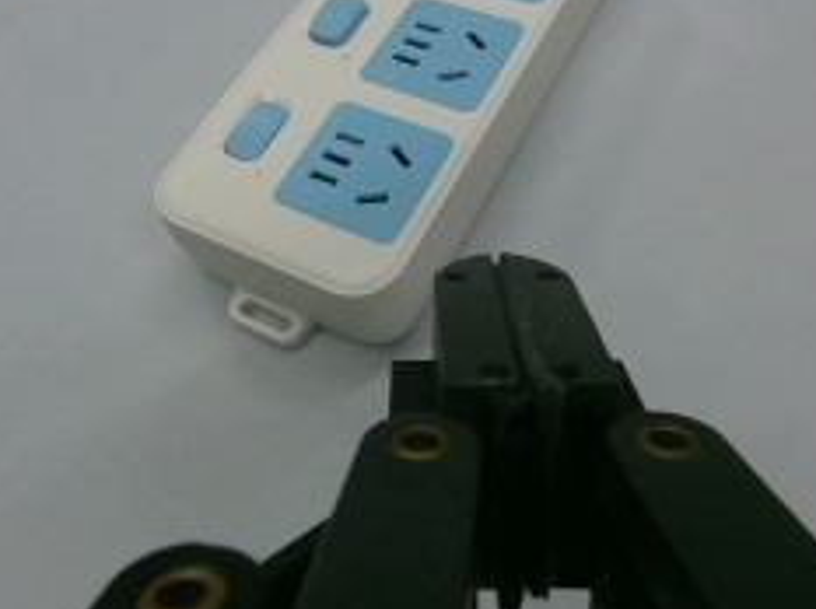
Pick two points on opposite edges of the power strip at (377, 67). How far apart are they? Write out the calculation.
Actual size ~ 7.3 cm
Edge pixels: (291, 17), (512, 145)
Size in pixels = sqrt((512 - 291)**2 + (145 - 17)**2) = 255 px
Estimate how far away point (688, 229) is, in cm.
20.2
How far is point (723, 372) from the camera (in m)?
0.18
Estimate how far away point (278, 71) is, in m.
0.21
